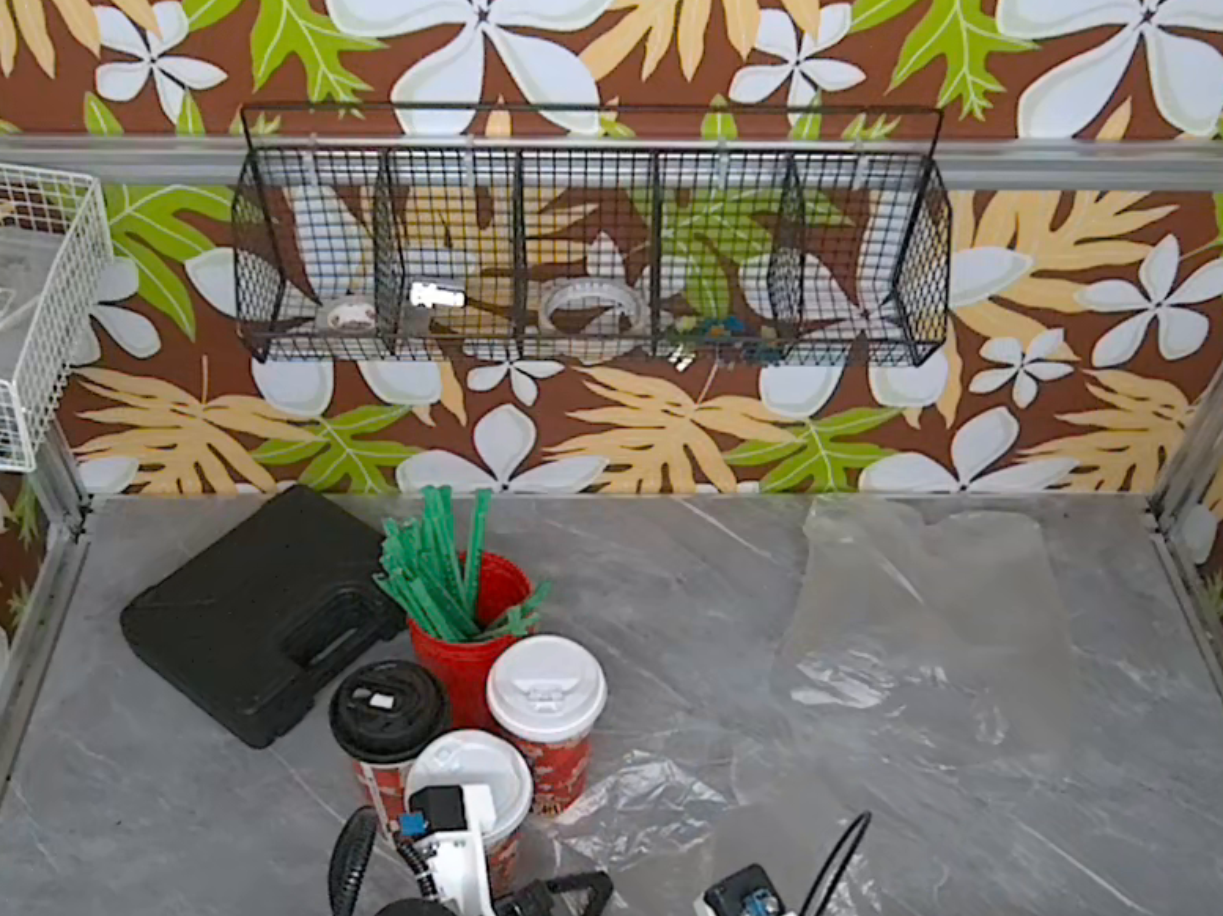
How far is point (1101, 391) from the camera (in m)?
1.164
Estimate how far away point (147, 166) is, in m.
0.924
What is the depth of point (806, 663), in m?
1.043
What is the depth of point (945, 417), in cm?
119.1
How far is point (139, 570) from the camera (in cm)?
116.7
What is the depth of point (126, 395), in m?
1.166
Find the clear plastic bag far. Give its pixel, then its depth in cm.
(907, 624), 108.6 cm
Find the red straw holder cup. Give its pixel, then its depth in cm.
(499, 584), 99.3 cm
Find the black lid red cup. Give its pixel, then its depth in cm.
(384, 712), 84.8 cm
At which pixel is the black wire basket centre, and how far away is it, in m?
(447, 230), 1.011 m
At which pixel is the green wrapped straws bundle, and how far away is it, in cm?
(425, 567), 94.9 cm
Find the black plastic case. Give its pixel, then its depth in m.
(249, 627), 1.060 m
